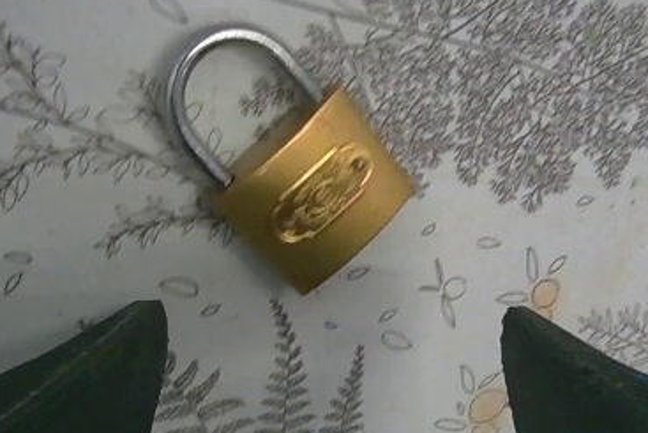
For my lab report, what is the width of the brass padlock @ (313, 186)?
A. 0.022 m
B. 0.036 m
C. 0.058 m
B.
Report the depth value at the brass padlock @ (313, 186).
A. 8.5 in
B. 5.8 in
B.
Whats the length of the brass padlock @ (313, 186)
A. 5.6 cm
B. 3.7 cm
A.
